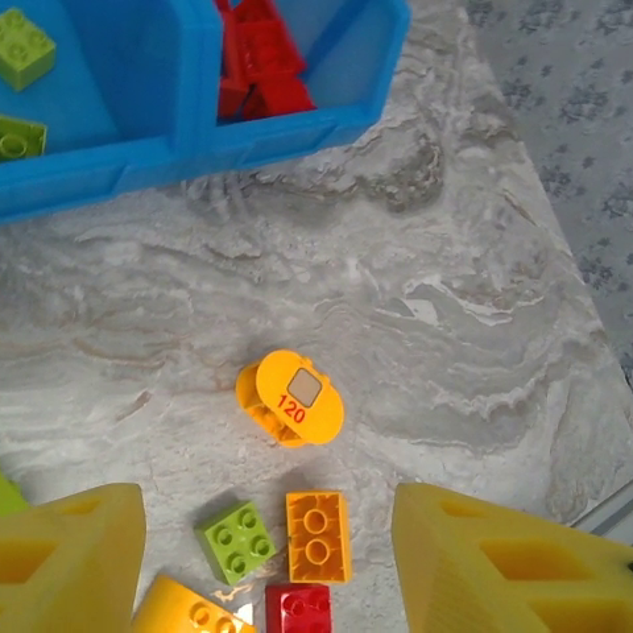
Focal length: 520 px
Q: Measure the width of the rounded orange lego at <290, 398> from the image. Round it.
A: 6 centimeters
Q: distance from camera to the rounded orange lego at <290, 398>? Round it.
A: 30 centimeters
